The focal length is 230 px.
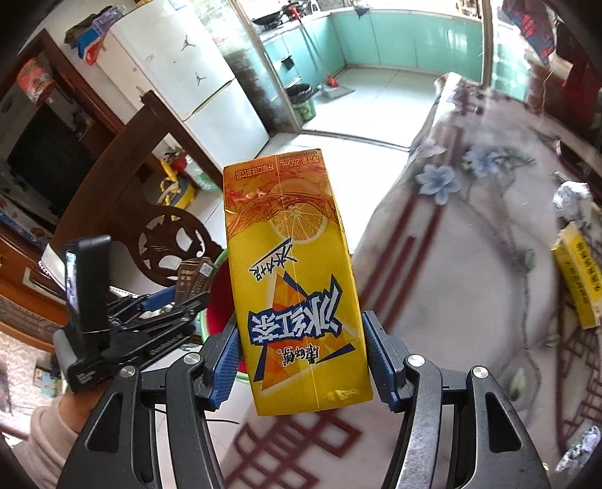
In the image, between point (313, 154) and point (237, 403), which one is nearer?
point (313, 154)

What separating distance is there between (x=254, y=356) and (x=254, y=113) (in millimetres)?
1731

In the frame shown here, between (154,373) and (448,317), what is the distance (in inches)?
8.83

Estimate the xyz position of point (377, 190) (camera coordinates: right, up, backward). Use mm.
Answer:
(396, 335, -1147)

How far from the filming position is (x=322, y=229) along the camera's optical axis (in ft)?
0.35

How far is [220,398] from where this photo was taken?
0.228 ft

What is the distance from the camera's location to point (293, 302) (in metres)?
0.10

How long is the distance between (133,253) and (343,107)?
182.6 cm

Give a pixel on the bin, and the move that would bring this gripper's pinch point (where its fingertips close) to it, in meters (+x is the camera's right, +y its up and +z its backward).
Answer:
[218,301], offset (-0.156, -0.051, -0.278)

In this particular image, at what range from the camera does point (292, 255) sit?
10.5 cm

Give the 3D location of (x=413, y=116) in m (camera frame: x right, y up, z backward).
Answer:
(0.805, 0.992, -1.317)

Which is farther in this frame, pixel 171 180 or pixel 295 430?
pixel 171 180

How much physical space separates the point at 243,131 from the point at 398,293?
5.253 ft

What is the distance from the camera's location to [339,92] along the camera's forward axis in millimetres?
1684

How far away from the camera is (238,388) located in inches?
36.60

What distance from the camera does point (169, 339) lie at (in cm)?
15.2

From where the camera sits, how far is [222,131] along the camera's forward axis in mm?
1311

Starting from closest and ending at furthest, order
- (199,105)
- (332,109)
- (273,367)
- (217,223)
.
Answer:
(273,367), (199,105), (217,223), (332,109)
